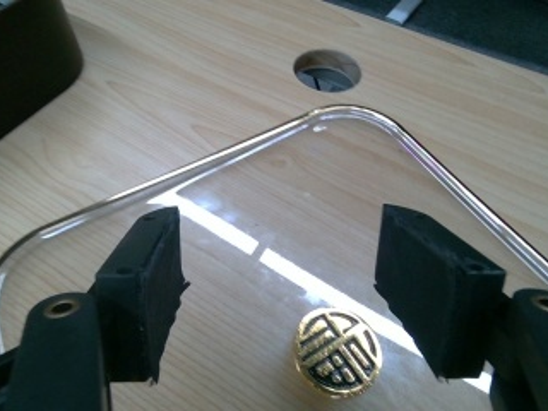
The estimated depth of the table at (326, 71) from the camera is 286 mm.
In this image, the depth of pixel (468, 269) is roughly 73 mm.
In this image, the depth of pixel (434, 216) is roughly 214 mm.
The distance from the camera to pixel (60, 120) is 231 mm.
The z-distance from the camera to pixel (512, 237) is 211 mm.
Comparing how far pixel (379, 60) and pixel (139, 158) are from the camera, the nearer is pixel (139, 158).
Measured from the camera, pixel (442, 300) is 78 mm away.
